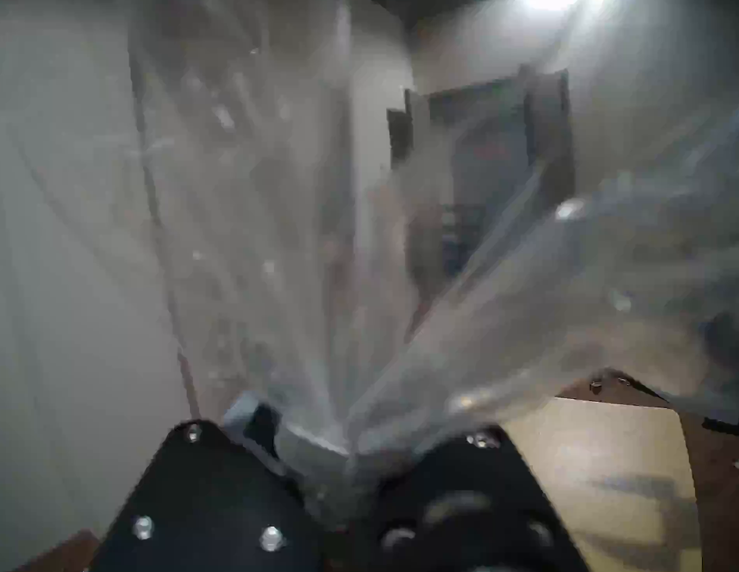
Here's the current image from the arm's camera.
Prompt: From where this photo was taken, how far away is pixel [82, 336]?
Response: 113.3 centimetres.

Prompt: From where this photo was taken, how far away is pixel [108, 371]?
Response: 121.5 centimetres.

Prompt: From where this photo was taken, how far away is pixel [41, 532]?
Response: 110.5 centimetres.

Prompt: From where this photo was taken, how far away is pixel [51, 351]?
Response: 104.7 centimetres.

